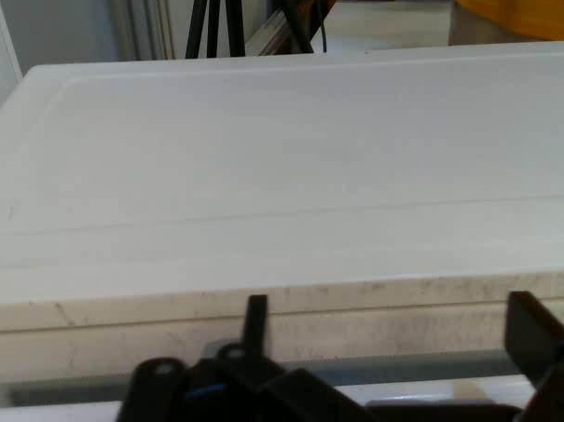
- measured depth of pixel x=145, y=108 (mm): 413
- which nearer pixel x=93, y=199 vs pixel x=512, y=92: pixel x=93, y=199
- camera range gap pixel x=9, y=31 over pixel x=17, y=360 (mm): 454
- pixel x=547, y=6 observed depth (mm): 718
